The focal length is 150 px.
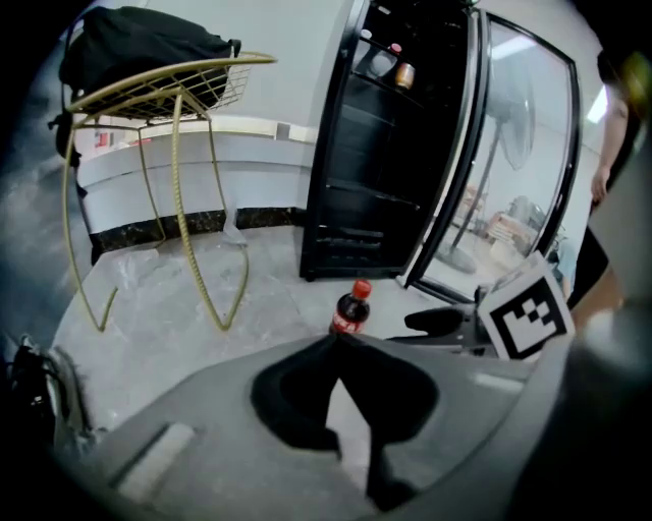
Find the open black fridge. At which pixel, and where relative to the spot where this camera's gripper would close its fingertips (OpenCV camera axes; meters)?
(392, 153), offset (0.239, -0.487, 0.430)

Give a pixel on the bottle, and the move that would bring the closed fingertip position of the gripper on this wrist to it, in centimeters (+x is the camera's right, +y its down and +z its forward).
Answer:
(351, 310), offset (2.4, 3.6, 14.1)

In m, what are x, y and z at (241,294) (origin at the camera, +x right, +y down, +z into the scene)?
(-0.241, 0.098, 0.369)

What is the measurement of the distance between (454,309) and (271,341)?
0.333 meters

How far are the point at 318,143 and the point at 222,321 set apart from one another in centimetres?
43.1

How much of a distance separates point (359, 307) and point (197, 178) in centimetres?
73.0

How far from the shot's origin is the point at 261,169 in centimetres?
57.9

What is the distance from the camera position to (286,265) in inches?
20.07

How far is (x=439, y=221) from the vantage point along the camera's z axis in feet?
1.252

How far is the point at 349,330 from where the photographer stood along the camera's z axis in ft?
0.857

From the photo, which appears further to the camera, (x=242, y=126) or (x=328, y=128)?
(x=242, y=126)

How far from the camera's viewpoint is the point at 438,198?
1.292 feet

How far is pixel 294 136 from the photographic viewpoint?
0.725 meters

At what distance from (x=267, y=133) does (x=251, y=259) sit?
2.373 feet

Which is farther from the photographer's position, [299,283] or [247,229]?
[247,229]

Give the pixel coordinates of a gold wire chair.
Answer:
(173, 153)

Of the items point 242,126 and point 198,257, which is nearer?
point 198,257

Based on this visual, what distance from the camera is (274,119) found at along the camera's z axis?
62.3cm

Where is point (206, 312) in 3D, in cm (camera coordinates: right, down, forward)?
(-30.3, 13.2, 29.6)

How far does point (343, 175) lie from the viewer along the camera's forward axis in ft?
1.942
